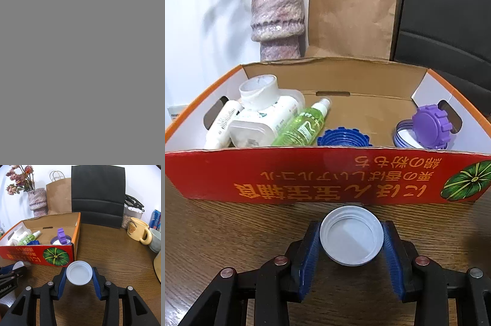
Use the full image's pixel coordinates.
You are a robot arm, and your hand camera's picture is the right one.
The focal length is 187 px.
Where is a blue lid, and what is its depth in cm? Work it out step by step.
Pixel: (343, 138)
Endpoints: (321, 136), (369, 137)
Span in the image = √((369 - 321)² + (137 - 136)²) = 48 px
Physical span ≈ 4.8 cm
Distance = focal length · physical span / span in the image = 187 · 4.8 / 48 = 18.7 cm
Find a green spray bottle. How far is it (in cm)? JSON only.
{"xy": [304, 124], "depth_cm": 17.9}
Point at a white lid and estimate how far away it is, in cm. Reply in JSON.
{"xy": [352, 235], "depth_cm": 11.0}
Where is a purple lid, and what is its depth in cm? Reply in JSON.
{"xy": [431, 127], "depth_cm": 18.7}
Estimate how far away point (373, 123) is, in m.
0.243
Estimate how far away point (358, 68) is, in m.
0.263
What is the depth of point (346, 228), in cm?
11.3
